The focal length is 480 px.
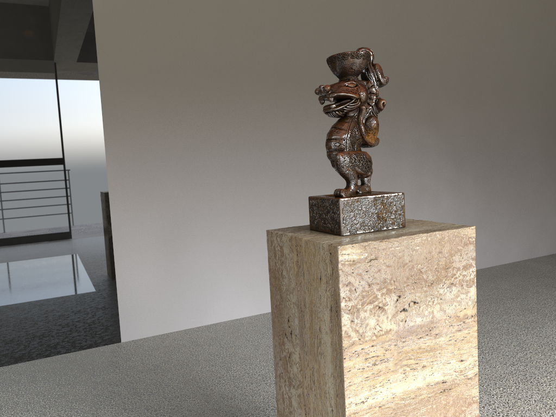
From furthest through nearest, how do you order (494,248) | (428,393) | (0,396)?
1. (494,248)
2. (0,396)
3. (428,393)

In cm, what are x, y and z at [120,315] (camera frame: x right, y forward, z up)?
(-78, 239, -55)

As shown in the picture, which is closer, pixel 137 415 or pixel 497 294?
pixel 137 415

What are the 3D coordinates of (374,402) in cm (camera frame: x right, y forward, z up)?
(17, 87, -36)

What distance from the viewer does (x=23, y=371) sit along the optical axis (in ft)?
6.91

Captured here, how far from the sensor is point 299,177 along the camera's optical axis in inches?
110

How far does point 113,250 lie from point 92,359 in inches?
20.0

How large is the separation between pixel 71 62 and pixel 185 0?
0.65 metres

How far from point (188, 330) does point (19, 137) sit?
1.24 meters

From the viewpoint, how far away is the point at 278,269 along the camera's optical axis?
104cm

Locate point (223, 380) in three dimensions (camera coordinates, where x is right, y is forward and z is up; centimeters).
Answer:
(-21, 190, -70)

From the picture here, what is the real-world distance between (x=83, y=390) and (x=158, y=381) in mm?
285

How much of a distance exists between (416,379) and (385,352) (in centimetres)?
10

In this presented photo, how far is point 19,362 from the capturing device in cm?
220

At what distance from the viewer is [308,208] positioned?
2840mm

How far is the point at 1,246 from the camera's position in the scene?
7.05 ft

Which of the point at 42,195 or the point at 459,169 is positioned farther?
the point at 459,169

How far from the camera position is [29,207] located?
2191mm

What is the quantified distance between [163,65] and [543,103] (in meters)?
2.94

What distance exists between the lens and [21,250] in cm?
218

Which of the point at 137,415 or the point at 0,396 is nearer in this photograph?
the point at 137,415

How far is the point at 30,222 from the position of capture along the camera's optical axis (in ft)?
7.20

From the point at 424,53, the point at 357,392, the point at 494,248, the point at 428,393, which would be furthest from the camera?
the point at 494,248
